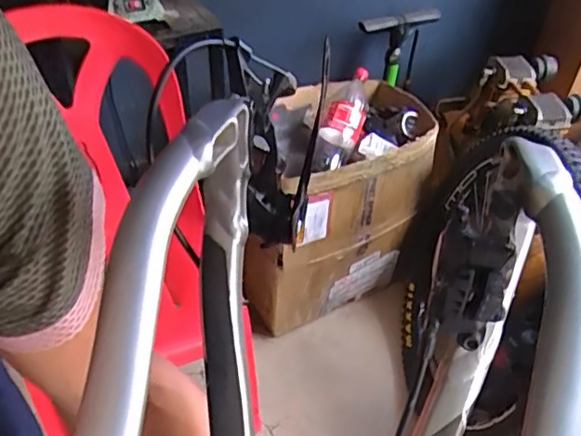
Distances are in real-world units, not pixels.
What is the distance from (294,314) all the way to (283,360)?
134 millimetres

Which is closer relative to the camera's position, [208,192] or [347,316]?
[208,192]

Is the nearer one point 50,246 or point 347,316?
point 50,246

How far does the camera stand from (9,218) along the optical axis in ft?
0.838

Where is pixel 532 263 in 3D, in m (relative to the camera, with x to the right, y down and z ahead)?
(0.497, 0.095, 1.169)

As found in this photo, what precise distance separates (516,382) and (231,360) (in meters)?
0.915

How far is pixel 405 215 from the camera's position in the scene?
4.654 ft

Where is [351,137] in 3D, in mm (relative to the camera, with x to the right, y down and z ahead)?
(142, -180, 1349)

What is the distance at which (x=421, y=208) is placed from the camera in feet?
4.768

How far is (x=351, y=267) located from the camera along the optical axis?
1.409 m

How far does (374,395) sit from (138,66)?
2.966ft

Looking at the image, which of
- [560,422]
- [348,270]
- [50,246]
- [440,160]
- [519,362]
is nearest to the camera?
[560,422]

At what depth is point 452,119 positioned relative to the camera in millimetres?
1594

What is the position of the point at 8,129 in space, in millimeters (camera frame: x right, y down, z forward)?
(-110, -33, 239)

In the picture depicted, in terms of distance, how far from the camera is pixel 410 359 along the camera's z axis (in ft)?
4.622

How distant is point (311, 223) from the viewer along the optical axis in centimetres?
124.8

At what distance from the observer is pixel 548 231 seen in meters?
0.246

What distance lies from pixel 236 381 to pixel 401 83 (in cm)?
128.4

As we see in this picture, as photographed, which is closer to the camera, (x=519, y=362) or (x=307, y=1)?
(x=519, y=362)

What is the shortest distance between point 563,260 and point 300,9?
46.83 inches

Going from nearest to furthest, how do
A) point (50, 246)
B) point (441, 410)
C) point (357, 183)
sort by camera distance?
point (50, 246) → point (441, 410) → point (357, 183)

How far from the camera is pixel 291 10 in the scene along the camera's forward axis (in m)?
1.338

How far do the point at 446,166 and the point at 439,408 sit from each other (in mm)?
1215
